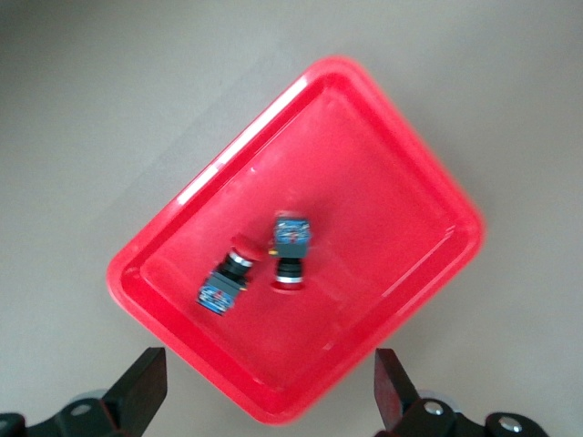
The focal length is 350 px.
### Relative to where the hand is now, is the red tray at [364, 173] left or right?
right

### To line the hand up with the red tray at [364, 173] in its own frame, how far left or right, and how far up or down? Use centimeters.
8.5 to the right, then 9.6 up

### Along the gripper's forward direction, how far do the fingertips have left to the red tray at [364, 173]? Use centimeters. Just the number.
22.4

